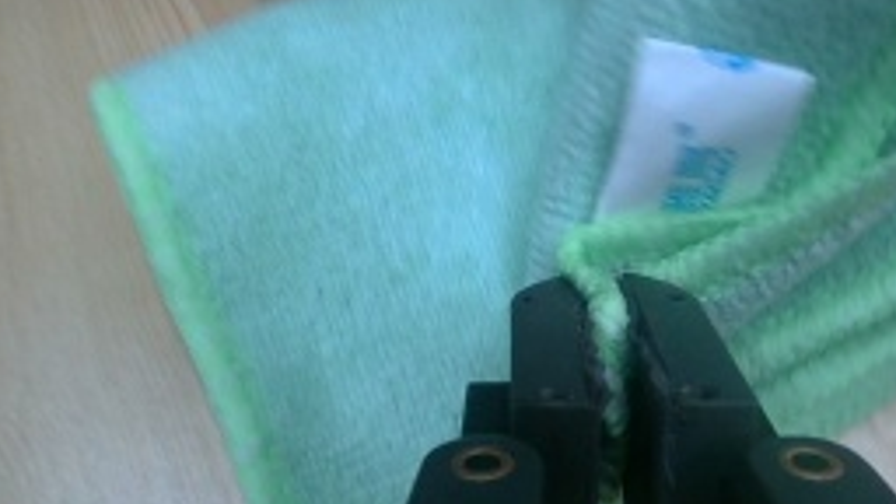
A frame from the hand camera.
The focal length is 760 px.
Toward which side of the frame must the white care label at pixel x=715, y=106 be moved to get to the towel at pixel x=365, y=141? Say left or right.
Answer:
left
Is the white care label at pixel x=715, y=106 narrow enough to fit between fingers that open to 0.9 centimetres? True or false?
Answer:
False.
